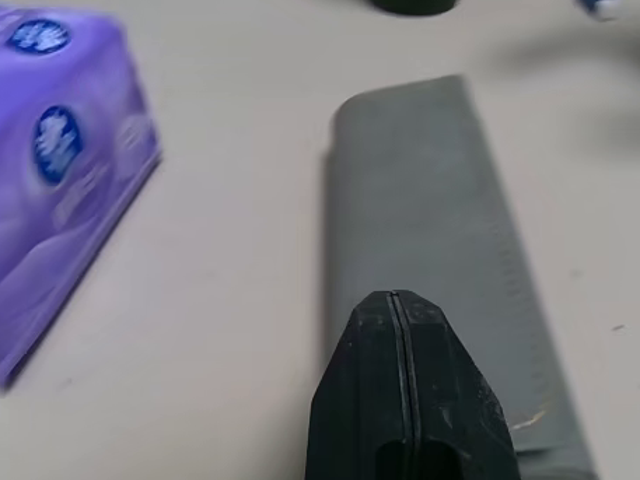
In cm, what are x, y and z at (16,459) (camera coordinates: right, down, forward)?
(-8.3, 6.0, 15.0)

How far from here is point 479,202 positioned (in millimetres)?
171

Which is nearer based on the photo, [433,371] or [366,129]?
[433,371]

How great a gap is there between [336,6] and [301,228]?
0.21 meters

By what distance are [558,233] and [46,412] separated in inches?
7.14

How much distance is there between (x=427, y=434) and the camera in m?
0.07

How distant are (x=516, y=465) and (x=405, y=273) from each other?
0.08m

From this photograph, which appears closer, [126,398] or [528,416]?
[528,416]

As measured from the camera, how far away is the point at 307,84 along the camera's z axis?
292 millimetres

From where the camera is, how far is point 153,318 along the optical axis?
7.22 inches

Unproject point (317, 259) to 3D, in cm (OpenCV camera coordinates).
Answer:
(-0.1, 0.7, 19.8)

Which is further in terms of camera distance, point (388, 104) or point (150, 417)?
point (388, 104)

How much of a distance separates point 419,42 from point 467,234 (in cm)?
20.0

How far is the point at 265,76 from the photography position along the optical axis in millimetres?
300

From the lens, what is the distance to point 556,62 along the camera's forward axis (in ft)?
0.99

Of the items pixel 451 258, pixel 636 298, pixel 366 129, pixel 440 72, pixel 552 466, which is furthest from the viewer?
pixel 440 72

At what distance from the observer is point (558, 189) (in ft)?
0.73

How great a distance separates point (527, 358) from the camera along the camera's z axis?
0.13m

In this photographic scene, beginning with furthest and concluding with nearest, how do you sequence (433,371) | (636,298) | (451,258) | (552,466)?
(636,298)
(451,258)
(552,466)
(433,371)

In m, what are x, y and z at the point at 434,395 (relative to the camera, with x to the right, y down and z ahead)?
(0.018, 0.024, 0.082)

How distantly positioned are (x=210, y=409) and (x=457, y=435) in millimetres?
99

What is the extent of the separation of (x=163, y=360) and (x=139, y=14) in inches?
10.83

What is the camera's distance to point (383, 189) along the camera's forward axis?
18.3 cm
